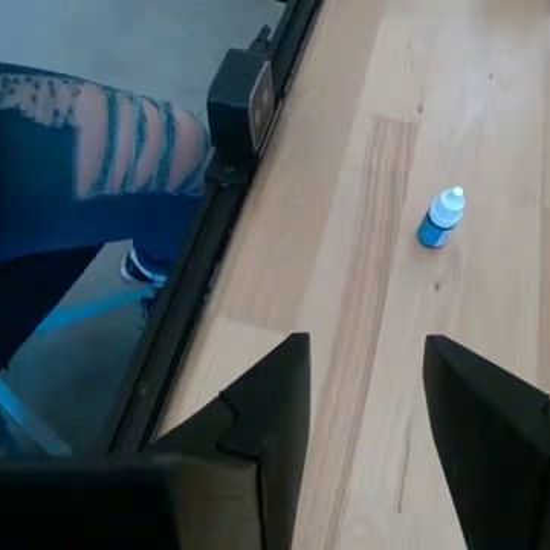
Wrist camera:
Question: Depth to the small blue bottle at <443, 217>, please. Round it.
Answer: 29 centimetres

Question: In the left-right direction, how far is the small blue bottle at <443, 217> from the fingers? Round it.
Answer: right by 6 centimetres

